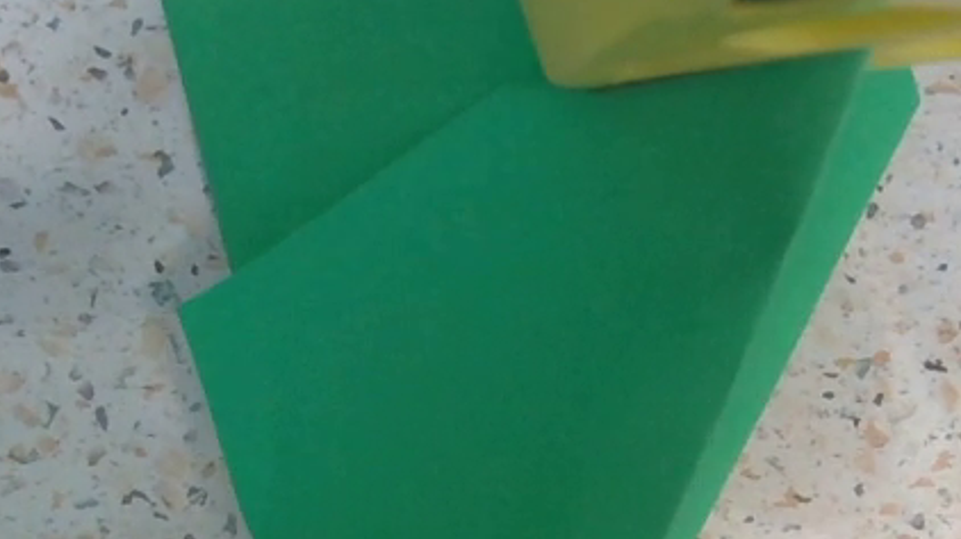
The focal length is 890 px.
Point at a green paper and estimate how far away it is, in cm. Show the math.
Position in the image: (490, 380)
Opposite edges: (217, 287), (696, 531)
Apparent size = sqrt((696 - 217)^2 + (531 - 287)^2) = 538 px
Physical size: about 6.8 cm
Distance from the camera = focal length * physical size / apparent size = 890 * 6.8 / 538 = 11.2 cm
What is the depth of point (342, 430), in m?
0.109
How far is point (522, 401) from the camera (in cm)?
10.5
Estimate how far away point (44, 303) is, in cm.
11.7
